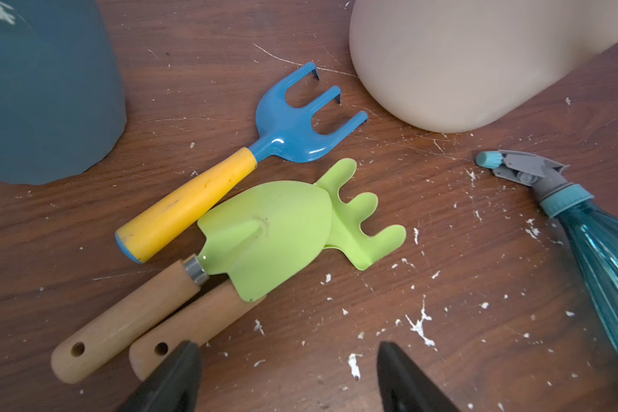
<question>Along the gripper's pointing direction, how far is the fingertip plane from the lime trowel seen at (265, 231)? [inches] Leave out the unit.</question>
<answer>3.4</answer>
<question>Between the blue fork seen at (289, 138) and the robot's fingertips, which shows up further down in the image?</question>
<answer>The robot's fingertips</answer>
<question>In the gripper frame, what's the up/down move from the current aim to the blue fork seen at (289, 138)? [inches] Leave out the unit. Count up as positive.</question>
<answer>1.2</answer>
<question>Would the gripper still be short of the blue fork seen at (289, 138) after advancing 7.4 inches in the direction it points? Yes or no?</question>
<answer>No</answer>
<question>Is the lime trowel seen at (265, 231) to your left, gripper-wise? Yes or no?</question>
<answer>Yes</answer>
